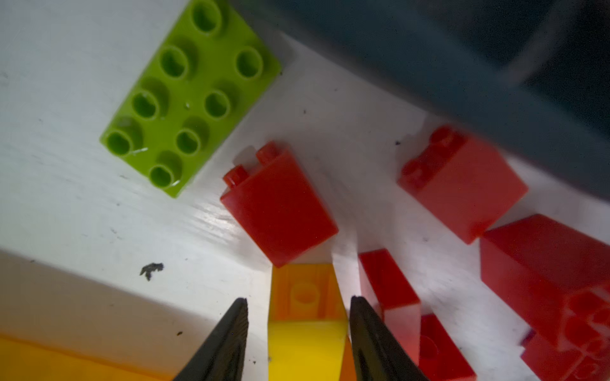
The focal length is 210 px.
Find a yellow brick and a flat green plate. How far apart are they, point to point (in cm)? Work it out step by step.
Yellow brick: pixel (307, 343), depth ≈ 8.1 cm
Flat green plate: pixel (188, 98), depth ≈ 7.4 cm
Difference across the image ≈ 9.4 cm
Depth difference = 8.1 - 7.4 = 0.7 cm
Distance = sqrt(difference across the image^2 + depth difference^2) = sqrt(9.4^2 + 0.7^2) = 9.4 cm
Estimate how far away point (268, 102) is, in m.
0.084
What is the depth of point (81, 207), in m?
0.093
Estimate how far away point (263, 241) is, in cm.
8.8
